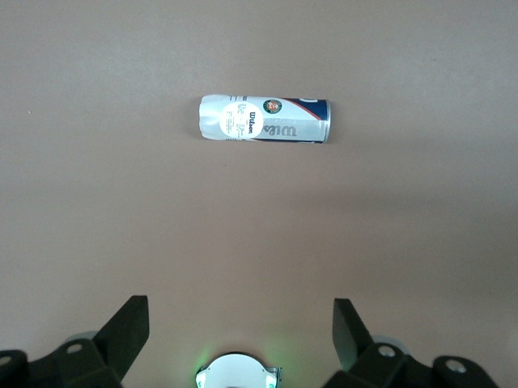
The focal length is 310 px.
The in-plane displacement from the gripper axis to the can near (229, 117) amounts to 42 mm to the left and 160 mm up.
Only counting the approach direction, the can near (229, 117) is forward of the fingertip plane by 355 mm.
